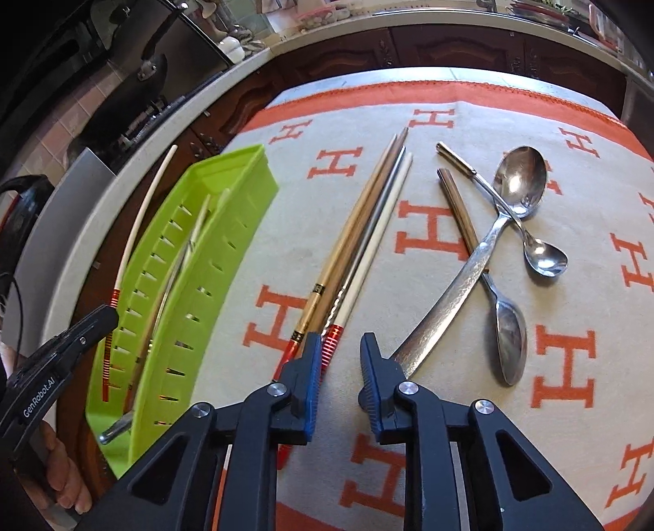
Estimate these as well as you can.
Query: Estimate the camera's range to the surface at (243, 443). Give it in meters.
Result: Around 0.054 m.
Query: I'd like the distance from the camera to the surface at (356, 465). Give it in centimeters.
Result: Around 10.3 cm.
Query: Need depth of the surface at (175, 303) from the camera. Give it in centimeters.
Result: Around 13.6 cm.
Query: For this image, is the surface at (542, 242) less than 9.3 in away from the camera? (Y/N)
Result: Y.
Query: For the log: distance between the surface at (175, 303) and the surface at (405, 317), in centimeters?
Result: Around 14.0 cm.
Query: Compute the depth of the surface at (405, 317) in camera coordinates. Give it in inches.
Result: Around 5.3 in.
